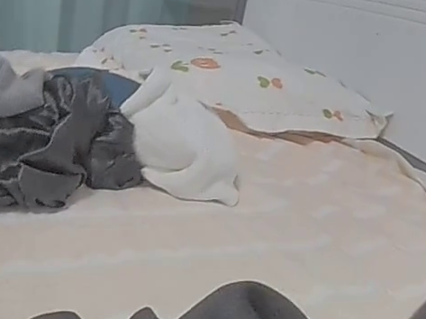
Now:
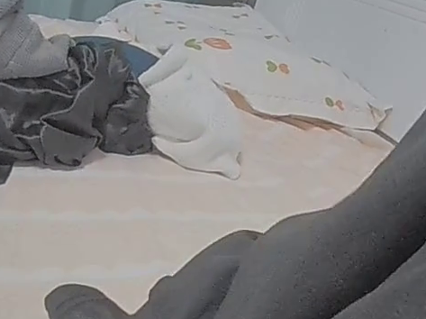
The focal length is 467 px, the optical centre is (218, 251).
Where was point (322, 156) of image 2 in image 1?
[325, 171]
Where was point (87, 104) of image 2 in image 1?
[66, 139]
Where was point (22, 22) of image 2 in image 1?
out of view
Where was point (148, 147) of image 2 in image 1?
[137, 179]
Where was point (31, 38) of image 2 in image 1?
[1, 75]
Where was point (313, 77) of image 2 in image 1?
[308, 88]
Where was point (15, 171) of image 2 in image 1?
out of view
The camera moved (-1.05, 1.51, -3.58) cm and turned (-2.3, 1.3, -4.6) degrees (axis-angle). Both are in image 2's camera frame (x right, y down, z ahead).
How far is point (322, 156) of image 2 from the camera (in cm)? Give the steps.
Match in image 1: (325, 171)
Lens distortion: small
Without the rotation = (325, 171) rotated by (2.3, -1.3, 4.6) degrees = (321, 161)
Parallax in y = 161 − 156 = 5 px, too small to triangulate
Estimated depth ≈ 69.5 cm
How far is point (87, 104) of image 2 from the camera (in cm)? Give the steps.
Match in image 1: (66, 139)
Lens distortion: too large to triangulate
Estimated depth ≈ 43.8 cm
